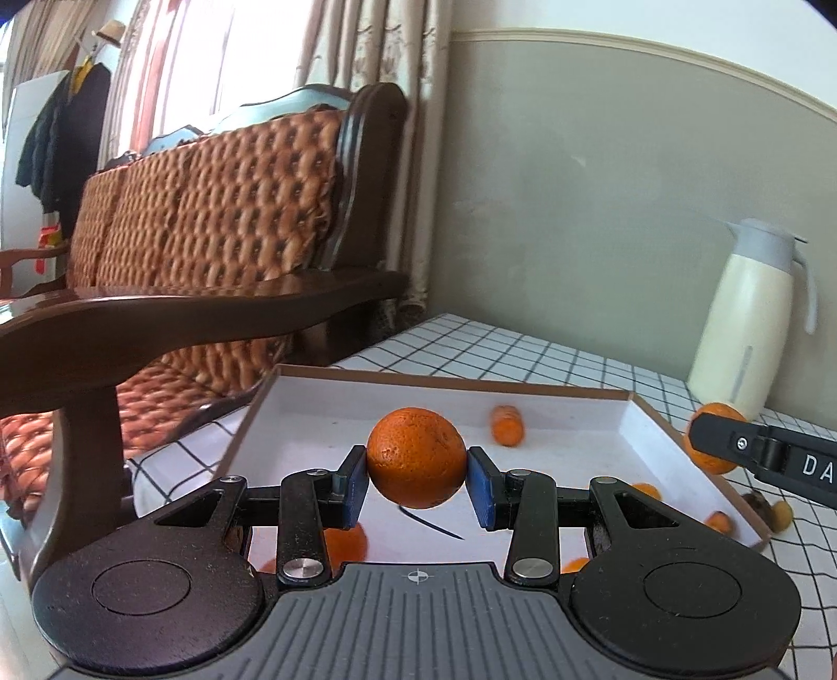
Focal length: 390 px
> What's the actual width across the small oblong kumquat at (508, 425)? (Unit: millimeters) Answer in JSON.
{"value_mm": 29}
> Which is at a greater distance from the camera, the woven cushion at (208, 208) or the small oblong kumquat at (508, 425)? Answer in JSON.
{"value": "woven cushion"}
